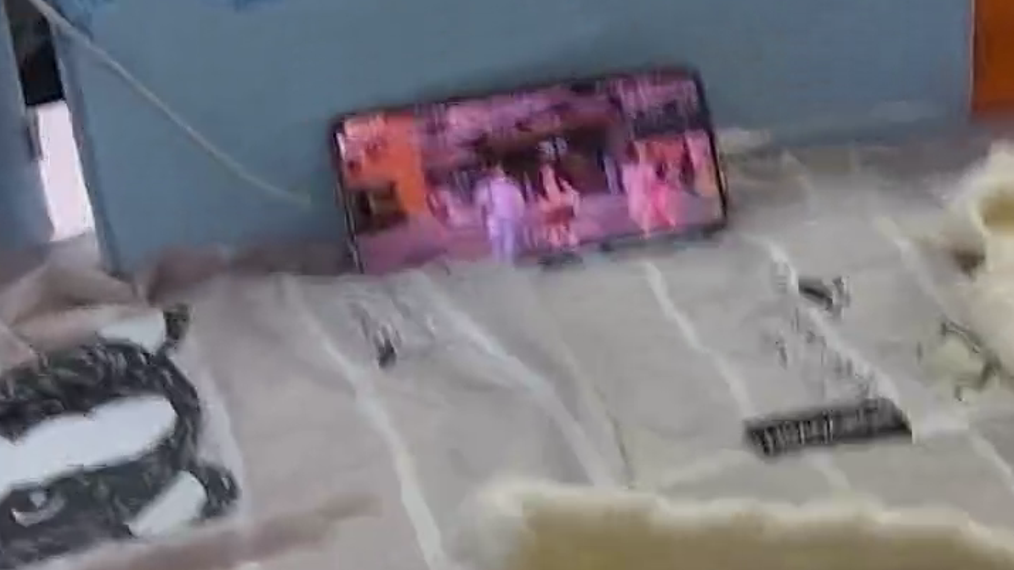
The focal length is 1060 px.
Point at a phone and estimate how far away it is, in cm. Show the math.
Pixel: (531, 190)
Edges: (339, 200), (719, 149)
Size in pixels = √((719 - 339)² + (200 - 149)²) = 383 px
Real size ≈ 16.0 cm
Depth = focal length · real size / size in pixels = 1060 · 16.0 / 383 = 44.3 cm
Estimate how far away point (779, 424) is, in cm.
28.0
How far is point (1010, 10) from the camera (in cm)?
57.7
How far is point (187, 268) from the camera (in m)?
0.415
